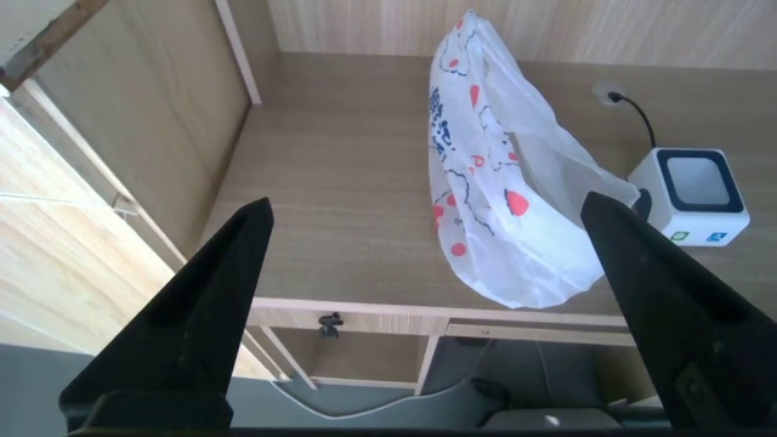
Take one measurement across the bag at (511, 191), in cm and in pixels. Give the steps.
Physical span ≈ 28.8 cm
Edge pixels: (430, 100), (593, 283)
Apparent span = √((593 − 430)² + (283 − 100)²) = 245 px
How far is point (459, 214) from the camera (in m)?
0.466
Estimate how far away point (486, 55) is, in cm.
54.1
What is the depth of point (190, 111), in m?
0.490
